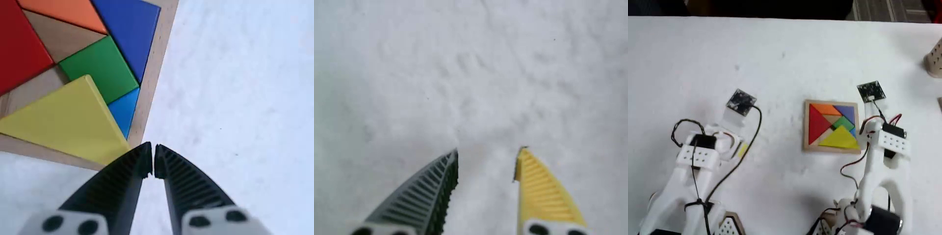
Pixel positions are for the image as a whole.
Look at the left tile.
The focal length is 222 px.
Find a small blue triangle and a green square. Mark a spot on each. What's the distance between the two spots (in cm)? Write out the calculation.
Small blue triangle: pixel (122, 110), depth ≈ 14.1 cm
Green square: pixel (100, 66), depth ≈ 13.5 cm
Difference in the image plane ≈ 2.9 cm
Depth difference = 14.1 − 13.5 = 0.6 cm
Total distance = √(difference in the image plane² + depth difference²) = √(2.9² + 0.6²) = 3.0 cm
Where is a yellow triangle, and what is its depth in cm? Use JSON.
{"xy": [63, 122], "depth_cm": 13.2}
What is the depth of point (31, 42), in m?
0.127
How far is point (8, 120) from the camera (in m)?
0.128
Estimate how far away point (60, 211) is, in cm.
7.7
